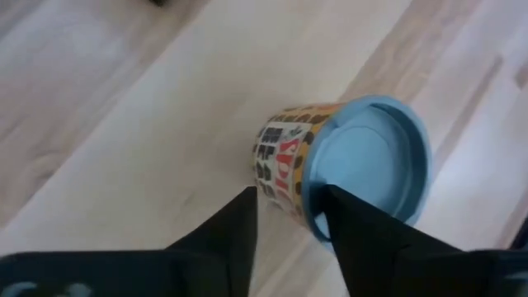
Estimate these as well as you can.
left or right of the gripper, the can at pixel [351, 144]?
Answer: Pretty sure it's right.
